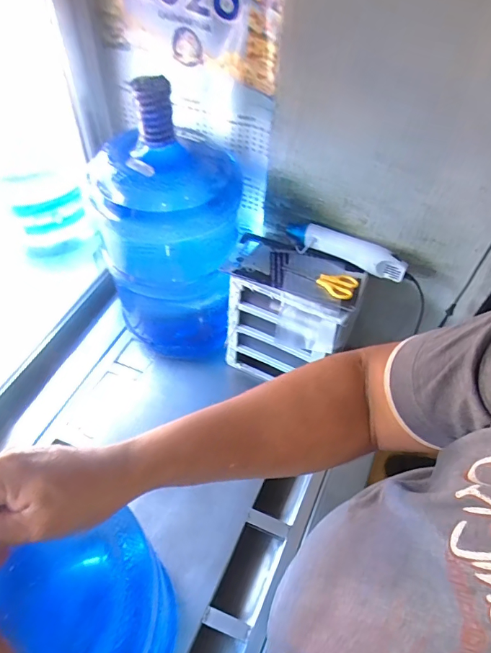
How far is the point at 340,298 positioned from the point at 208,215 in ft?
0.836

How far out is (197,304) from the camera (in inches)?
33.68

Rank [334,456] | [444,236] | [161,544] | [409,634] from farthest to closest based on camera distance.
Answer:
1. [444,236]
2. [161,544]
3. [334,456]
4. [409,634]

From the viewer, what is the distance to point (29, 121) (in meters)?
0.822

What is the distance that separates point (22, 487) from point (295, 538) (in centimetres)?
55.6

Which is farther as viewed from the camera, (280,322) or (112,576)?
(280,322)

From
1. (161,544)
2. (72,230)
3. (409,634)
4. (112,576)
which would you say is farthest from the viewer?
(72,230)

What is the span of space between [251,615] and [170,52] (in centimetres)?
90.8

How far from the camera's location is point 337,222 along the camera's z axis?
31.09 inches

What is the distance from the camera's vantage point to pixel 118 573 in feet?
1.886

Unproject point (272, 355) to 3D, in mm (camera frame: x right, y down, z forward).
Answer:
(56, 63, 846)

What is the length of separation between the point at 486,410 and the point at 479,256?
585mm

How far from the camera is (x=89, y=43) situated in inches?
29.74

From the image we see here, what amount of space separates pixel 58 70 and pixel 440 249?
2.273 feet

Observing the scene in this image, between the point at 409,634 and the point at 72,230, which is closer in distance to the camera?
the point at 409,634

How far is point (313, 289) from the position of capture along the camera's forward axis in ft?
2.413

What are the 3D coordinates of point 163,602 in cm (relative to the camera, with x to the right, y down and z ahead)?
(-12.1, 40.7, 57.6)

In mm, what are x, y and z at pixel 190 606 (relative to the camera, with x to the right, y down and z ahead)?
(-87, 445, 618)

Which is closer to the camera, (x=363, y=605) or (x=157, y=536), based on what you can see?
(x=363, y=605)

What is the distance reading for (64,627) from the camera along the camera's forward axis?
51.0cm

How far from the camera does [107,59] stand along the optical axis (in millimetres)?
783

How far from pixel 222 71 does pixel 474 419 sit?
2.195ft

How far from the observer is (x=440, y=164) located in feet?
2.189
